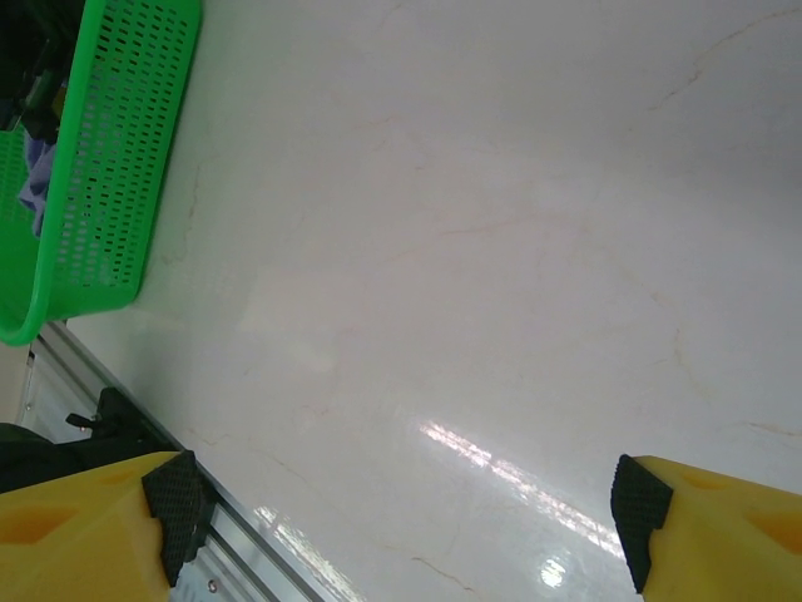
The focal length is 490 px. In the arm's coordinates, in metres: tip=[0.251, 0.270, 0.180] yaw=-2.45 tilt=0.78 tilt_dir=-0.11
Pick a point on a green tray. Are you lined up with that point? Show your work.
Green tray: at (113, 163)
Spot straight below the gripper: (602, 392)
Gap right in the image ≈ -0.369 m
Gap up in the image ≈ 0.168 m
Image right, in the arm's axes = (cos(yaw), sin(yaw)) = (cos(-2.45), sin(-2.45)) = (-0.770, -0.638)
Image up, in the arm's axes = (-sin(yaw), cos(yaw)) = (0.638, -0.770)
Move = gap right · image right + gap up · image up = -0.369 · (-0.770, -0.638) + 0.168 · (0.638, -0.770) = (0.391, 0.106) m
Goal = tip + move = (0.251, 0.270) + (0.391, 0.106) = (0.642, 0.376) m
Length of the move = √(0.391² + 0.106²) = 0.405 m
Lined up (within 0.02 m)? 0.405 ≥ 0.02, so no
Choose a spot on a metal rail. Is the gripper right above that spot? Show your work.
Metal rail: at (238, 527)
Spot straight below the gripper: (602, 392)
Gap right in the image ≈ -0.274 m
Gap up in the image ≈ -0.125 m
Image right, in the arm's axes = (cos(yaw), sin(yaw)) = (cos(-2.45), sin(-2.45)) = (-0.770, -0.638)
Image up, in the arm's axes = (-sin(yaw), cos(yaw)) = (0.638, -0.770)
Move = gap right · image right + gap up · image up = -0.274 · (-0.770, -0.638) + (-0.125) · (0.638, -0.770) = (0.131, 0.271) m
Goal = tip + move = (0.251, 0.270) + (0.131, 0.271) = (0.382, 0.541) m
Length of the move = √(0.131² + 0.271²) = 0.301 m
Lined up (within 0.02 m)? 0.301 ≥ 0.02, so no
